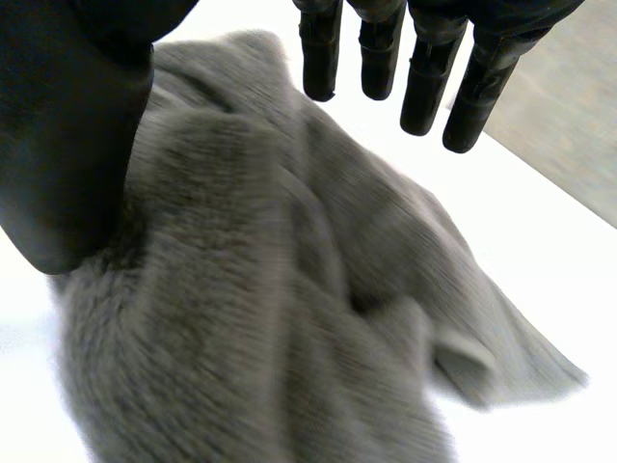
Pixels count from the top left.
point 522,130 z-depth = 77.1 centimetres
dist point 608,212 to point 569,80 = 25.7 centimetres
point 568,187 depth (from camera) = 69.0 centimetres
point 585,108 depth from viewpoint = 67.2 centimetres
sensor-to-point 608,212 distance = 63.3 centimetres
